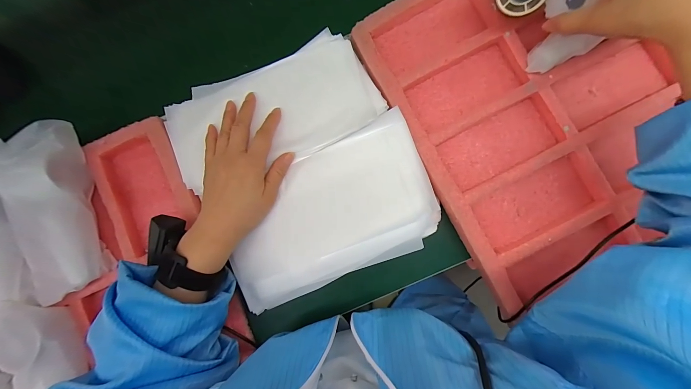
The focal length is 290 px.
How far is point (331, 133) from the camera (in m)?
0.33
